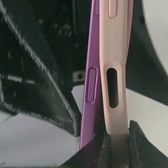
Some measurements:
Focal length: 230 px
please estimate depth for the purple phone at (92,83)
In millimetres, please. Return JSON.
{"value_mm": 128}

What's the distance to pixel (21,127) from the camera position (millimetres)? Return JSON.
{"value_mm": 824}

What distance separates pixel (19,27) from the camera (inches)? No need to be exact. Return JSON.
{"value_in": 6}

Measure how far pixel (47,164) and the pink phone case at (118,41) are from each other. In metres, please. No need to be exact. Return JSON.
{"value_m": 0.86}

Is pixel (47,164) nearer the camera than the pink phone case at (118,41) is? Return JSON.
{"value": false}

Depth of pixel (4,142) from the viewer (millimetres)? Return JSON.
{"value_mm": 812}

